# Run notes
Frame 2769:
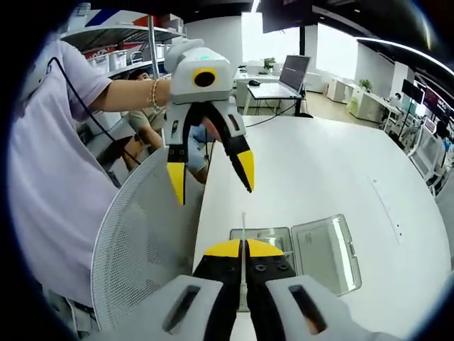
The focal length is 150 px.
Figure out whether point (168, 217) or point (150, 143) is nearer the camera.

point (168, 217)

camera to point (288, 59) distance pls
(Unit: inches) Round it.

30

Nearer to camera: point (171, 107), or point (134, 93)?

point (171, 107)

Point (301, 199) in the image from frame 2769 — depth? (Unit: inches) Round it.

15

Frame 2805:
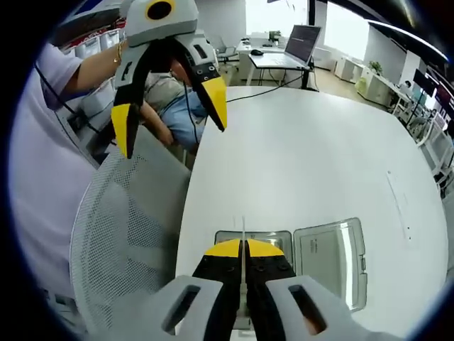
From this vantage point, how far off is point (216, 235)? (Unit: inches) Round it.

8

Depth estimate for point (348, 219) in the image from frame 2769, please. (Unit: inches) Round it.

12

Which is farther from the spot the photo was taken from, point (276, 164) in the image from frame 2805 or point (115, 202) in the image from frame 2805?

point (276, 164) in the image from frame 2805

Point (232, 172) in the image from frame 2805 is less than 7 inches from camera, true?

Nope

